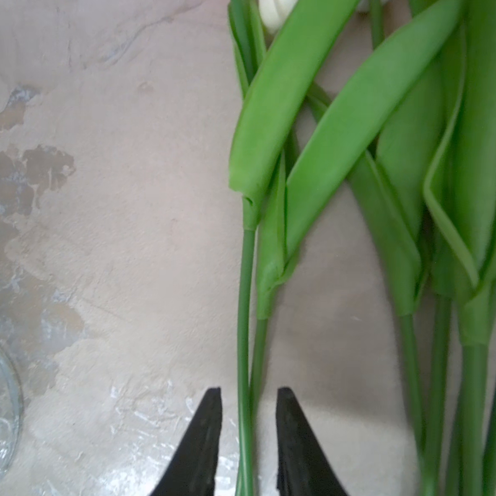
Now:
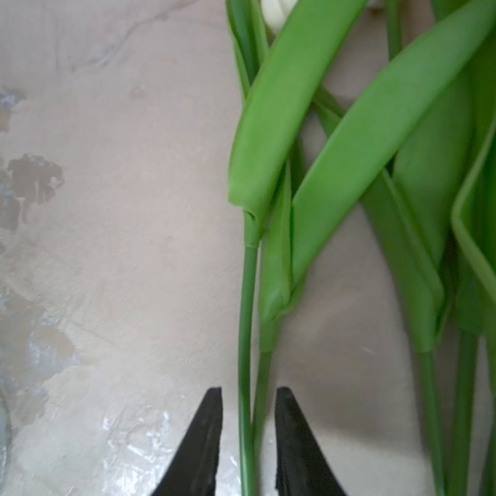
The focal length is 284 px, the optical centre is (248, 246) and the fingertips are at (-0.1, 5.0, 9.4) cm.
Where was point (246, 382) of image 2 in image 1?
[244, 350]
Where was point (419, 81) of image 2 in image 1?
[394, 72]
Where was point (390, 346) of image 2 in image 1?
[375, 313]
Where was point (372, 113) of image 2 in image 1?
[354, 100]
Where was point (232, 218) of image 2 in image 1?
[232, 201]
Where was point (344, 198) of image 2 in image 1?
[331, 178]
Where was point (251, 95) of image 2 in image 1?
[250, 92]
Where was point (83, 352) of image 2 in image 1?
[92, 326]
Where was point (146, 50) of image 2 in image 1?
[153, 49]
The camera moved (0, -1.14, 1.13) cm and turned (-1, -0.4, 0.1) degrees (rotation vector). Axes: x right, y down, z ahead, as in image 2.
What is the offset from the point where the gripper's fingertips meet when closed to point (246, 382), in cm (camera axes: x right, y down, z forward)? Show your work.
Same point in image 1: (244, 350)
Lens distortion: small
Corrected for the turn = (244, 350) rotated by (1, 0.4, -0.1) degrees = (246, 344)
Shift in y = 344 − 382 = -38 px
Pixels from centre = 344 − 246 = 98 px
Depth = (focal length × move down − pixels from centre × move ahead) ÷ shift = (284 × (-1.14) − 98 × 1.13) ÷ (-38) = (-323.76 − 110.74) ÷ (-38) = -434.5 ÷ (-38) = 11.4 cm
Right of the camera ≈ -0.1 cm
Down from the camera ≈ 5.1 cm
Offset = (right, down, depth) − fingertips = (-0.1, 5.1, 11.4) − (-0.1, 5.0, 9.4) = (0.0, 0.1, 2.0) cm
Between the fingers? no
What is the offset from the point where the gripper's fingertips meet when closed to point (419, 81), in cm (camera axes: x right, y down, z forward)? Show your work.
Same point in image 1: (394, 72)
Lens distortion: small
Corrected for the turn = (394, 72) rotated by (1, 0.4, -0.1) degrees = (398, 64)
Shift in x = 398 − 419 = -21 px
Pixels from centre = 398 − 248 = 150 px
Depth = (focal length × move right − pixels from centre × move ahead) ÷ shift = (284 × 0 − 150 × 1.13) ÷ (-21) = (0 − 169.5) ÷ (-21) = -169.5 ÷ (-21) = 8.1 cm
Right of the camera ≈ 4.8 cm
Down from the camera ≈ -4.4 cm
Offset = (right, down, depth) − fingertips = (4.8, -4.4, 8.1) − (-0.1, 5.0, 9.4) = (4.9, -9.4, -1.3) cm
Between the fingers? no
